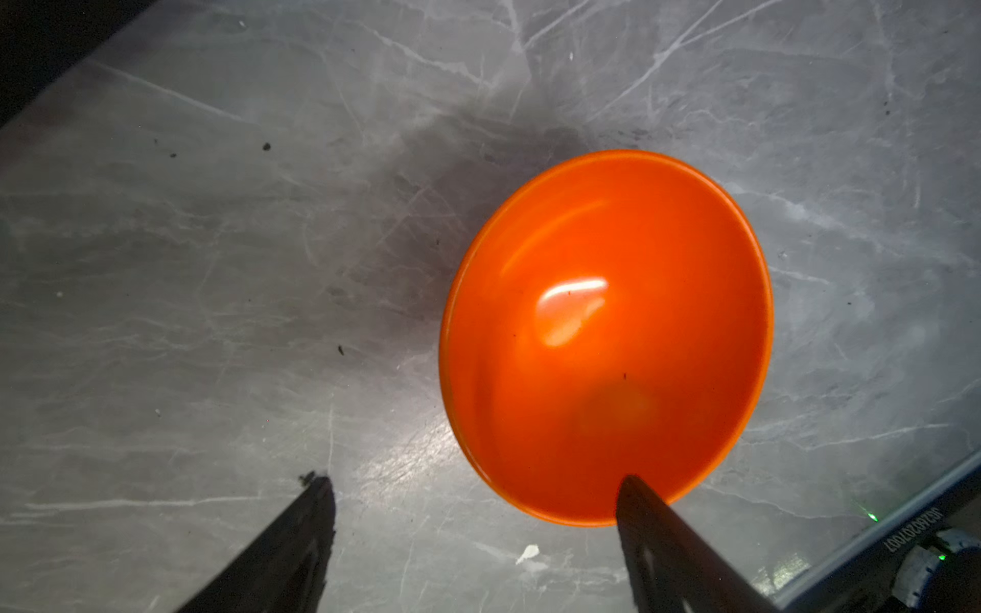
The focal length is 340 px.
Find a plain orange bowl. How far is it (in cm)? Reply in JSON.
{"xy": [610, 328], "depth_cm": 15.3}
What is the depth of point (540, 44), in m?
0.145
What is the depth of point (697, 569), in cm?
6.6
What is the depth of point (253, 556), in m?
0.064
